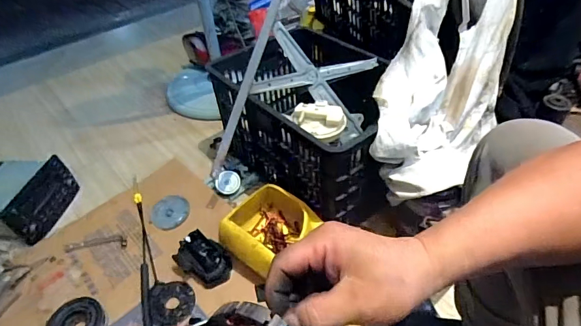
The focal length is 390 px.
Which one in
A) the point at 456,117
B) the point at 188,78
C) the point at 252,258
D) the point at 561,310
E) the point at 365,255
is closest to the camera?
the point at 365,255

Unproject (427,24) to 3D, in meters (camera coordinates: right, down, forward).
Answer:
(0.311, -0.314, 0.875)

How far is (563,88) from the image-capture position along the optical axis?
1.212m

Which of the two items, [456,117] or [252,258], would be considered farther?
[456,117]

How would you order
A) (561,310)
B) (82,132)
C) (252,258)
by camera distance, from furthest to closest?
1. (82,132)
2. (252,258)
3. (561,310)

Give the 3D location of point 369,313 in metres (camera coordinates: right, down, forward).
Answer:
(0.052, 0.099, 0.254)

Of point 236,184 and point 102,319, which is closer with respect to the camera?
point 102,319

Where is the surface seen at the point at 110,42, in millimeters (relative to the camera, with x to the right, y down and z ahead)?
(-881, -590, 1891)

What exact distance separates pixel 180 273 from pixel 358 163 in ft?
1.498

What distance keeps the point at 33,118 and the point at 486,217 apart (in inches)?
61.95

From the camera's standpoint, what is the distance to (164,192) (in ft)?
3.365

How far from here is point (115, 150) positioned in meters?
1.228

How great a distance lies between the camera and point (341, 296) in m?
0.255

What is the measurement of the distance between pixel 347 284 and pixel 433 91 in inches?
27.58

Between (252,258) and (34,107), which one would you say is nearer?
(252,258)

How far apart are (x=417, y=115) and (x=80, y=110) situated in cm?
119.6

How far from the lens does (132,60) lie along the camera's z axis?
1.725 metres

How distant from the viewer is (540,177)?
0.309m

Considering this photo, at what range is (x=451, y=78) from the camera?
36.54 inches

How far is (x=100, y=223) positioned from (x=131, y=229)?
0.085 meters

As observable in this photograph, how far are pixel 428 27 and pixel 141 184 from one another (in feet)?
2.718

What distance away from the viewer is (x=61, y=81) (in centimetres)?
156.4

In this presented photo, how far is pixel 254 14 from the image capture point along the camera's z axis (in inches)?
61.95
